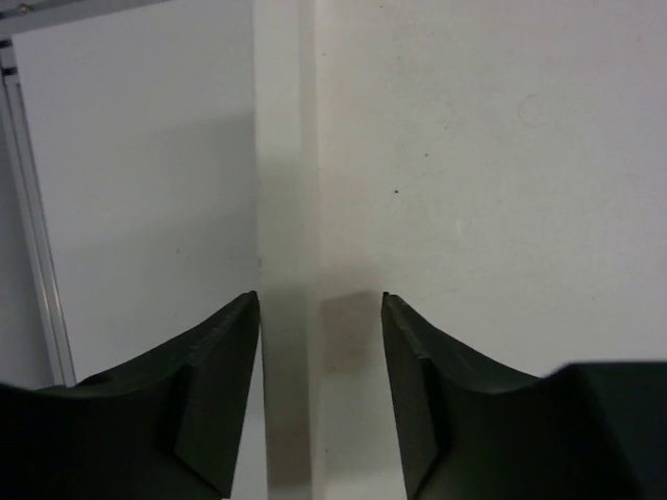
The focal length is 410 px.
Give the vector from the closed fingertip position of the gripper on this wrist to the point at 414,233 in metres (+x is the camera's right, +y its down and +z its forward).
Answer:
(0.036, -0.025, 0.008)

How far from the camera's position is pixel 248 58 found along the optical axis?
0.399m

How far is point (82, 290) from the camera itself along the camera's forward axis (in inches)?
16.79

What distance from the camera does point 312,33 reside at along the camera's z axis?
15.0 centimetres

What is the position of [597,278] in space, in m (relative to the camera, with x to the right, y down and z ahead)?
(0.099, 0.011, 0.154)

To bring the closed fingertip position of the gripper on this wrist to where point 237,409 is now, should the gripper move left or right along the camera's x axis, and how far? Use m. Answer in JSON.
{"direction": "left", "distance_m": 0.022}

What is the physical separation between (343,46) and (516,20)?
63 mm

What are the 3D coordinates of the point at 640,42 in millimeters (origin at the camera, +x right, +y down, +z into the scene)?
(111, -76, 149)

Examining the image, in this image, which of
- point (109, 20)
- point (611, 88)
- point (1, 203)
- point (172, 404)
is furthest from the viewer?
point (1, 203)

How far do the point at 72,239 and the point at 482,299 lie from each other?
0.428 metres

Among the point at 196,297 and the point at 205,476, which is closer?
the point at 205,476

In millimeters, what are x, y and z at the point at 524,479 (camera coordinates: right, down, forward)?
(20, 25, 43)

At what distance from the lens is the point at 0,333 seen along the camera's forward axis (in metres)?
0.452

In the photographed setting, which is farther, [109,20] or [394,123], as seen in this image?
[109,20]

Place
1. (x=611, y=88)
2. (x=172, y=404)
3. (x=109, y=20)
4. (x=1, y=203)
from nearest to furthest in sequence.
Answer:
(x=172, y=404)
(x=611, y=88)
(x=109, y=20)
(x=1, y=203)

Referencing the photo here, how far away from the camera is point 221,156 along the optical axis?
40.6 centimetres

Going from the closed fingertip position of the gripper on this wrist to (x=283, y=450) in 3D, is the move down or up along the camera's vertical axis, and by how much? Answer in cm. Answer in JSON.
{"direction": "down", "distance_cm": 4.6}

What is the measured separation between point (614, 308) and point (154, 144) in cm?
40.9

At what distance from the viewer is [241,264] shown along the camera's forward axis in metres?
0.411

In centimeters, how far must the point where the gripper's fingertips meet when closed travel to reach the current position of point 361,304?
2.0

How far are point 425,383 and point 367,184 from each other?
0.095m

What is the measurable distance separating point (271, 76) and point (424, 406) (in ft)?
0.387

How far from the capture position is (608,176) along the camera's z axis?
15.0cm

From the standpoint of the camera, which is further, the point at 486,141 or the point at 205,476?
the point at 486,141

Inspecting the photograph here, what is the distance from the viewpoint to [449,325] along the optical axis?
0.160 metres

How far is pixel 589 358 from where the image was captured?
0.518 ft

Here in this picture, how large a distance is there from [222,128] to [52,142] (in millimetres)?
183
